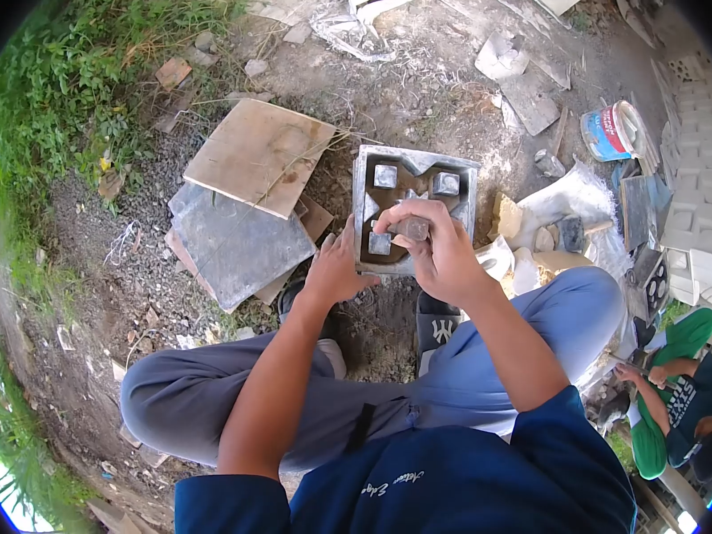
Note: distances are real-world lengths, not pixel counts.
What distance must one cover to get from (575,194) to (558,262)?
0.247 meters

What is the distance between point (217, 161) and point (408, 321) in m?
0.563

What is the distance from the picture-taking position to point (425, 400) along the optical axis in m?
0.418

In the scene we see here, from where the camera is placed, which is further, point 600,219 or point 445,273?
point 600,219

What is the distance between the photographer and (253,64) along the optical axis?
506 millimetres

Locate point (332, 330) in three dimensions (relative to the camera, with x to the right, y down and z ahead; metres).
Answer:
(-0.055, 0.152, 0.642)

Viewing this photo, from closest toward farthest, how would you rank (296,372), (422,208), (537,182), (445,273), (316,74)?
1. (422,208)
2. (445,273)
3. (296,372)
4. (316,74)
5. (537,182)

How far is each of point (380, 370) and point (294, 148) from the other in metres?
0.558

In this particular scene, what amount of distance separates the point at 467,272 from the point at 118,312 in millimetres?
888

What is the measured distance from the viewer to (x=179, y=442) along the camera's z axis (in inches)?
8.78

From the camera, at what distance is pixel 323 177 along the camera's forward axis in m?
0.590

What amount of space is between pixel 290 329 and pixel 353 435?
20.8cm

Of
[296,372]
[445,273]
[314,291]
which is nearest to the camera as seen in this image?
[445,273]

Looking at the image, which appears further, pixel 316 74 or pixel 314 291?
pixel 316 74

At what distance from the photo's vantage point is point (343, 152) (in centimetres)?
58.5

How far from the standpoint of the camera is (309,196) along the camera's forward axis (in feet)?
1.936

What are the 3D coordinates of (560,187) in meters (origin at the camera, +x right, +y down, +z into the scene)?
(0.586, -0.236, 0.603)

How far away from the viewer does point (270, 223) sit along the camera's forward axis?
0.531 m

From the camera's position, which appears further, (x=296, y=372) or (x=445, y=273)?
(x=296, y=372)

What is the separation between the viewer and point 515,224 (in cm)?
59.9

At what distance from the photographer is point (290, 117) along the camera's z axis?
1.735ft

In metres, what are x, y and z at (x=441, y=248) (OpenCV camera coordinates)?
(0.076, -0.017, 0.237)

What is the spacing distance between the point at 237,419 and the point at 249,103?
2.026 ft
